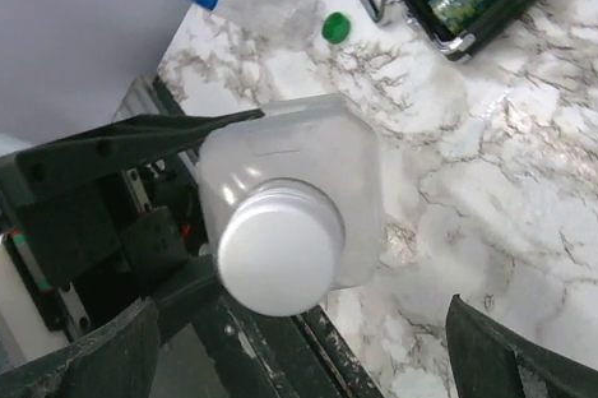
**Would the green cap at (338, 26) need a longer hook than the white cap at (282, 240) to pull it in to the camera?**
Yes

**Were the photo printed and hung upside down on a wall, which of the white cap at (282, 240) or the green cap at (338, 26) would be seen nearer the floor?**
The green cap

